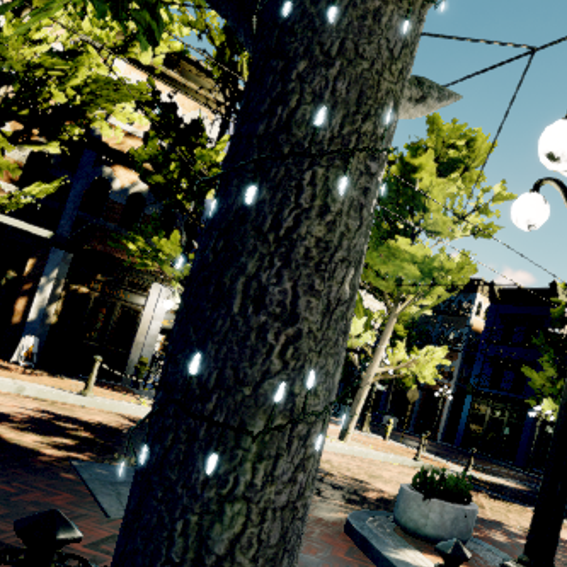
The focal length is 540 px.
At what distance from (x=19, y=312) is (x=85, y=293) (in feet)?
5.57

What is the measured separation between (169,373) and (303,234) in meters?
0.32

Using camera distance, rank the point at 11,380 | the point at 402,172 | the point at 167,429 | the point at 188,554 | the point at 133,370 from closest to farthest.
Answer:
the point at 188,554 → the point at 167,429 → the point at 11,380 → the point at 402,172 → the point at 133,370

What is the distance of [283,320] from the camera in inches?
34.3

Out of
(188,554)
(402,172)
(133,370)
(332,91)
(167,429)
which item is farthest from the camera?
(133,370)

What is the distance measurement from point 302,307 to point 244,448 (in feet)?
0.78

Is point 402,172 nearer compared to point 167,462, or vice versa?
point 167,462

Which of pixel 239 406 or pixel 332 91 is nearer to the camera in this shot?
pixel 239 406

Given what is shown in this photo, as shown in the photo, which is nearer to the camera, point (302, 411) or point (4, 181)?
point (302, 411)

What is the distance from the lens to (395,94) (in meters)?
1.00

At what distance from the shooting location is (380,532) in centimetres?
611

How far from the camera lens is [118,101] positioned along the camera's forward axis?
12.7 metres

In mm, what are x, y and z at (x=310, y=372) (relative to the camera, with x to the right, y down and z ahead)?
(48, 146, 878)

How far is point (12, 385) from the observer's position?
11035mm

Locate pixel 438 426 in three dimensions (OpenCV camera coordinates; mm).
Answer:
(11106, 10248, 36801)

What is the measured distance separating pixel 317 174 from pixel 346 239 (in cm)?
11

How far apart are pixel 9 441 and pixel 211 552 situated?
23.5 ft

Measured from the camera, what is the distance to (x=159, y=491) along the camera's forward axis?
0.86 m

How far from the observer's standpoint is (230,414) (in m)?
0.85

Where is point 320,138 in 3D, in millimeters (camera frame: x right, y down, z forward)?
(69, -234, 937)

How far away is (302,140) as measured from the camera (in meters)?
0.94

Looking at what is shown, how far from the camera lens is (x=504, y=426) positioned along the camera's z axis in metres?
31.5

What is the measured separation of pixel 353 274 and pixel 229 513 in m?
0.44
